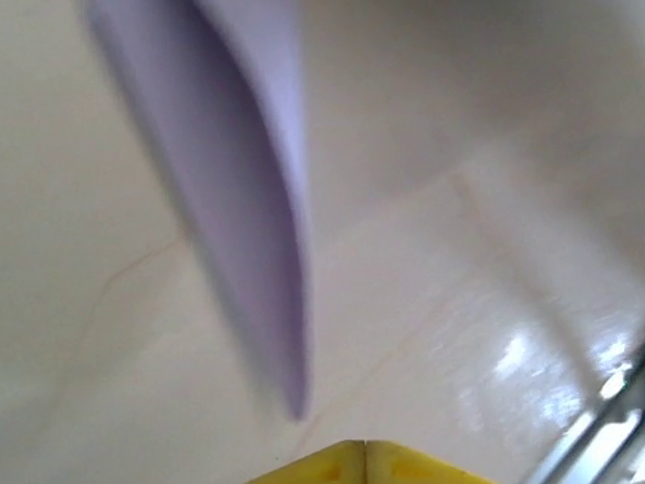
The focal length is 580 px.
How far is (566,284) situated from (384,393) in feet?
0.318

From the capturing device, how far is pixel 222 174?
0.423 ft

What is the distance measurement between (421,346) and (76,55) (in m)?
0.118

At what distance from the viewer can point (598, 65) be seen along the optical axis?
21.5 centimetres

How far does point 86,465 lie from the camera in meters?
0.118

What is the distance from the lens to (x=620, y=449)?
10.43 inches

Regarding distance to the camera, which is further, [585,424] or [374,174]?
[585,424]

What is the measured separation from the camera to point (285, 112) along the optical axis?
0.137 metres

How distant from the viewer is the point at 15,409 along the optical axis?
109 millimetres

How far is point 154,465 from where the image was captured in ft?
0.415

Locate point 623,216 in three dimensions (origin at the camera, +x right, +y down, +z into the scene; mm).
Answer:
(129, -11, 241)

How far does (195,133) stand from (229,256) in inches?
1.09

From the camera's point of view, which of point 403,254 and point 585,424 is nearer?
point 403,254

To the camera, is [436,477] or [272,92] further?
[272,92]

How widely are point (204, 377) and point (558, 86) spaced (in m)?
0.156

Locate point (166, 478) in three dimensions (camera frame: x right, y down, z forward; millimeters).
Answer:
(-34, 52, 129)

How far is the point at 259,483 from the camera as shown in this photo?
7.6 cm

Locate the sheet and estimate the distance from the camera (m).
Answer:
(253, 198), 0.134 m
